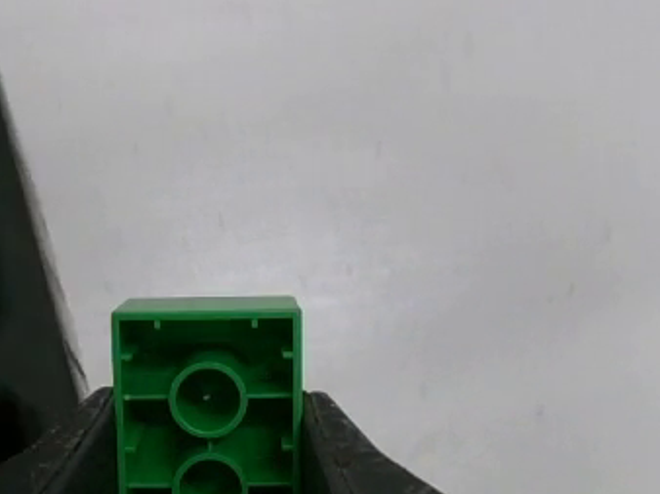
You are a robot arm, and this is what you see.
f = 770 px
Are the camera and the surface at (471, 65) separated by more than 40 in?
No
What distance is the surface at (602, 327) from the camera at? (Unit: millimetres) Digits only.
380
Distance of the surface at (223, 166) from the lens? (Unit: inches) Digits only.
14.0
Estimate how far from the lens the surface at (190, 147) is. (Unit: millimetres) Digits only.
355
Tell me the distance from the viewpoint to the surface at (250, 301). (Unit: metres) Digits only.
0.138
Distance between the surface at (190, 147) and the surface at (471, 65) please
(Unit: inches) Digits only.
5.9
